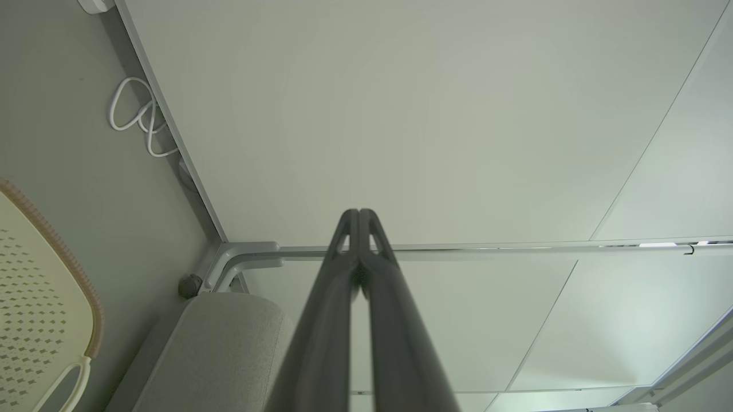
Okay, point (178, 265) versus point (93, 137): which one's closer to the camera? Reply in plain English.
Should be point (93, 137).

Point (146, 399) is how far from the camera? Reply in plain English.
Its depth is about 18.8 in.

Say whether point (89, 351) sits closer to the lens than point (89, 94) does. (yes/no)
yes

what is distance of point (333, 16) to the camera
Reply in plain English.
Looks like 21.1 in.

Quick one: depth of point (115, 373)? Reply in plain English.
About 21.2 in from the camera.

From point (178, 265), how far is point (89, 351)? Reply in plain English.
roughly 16.7 in

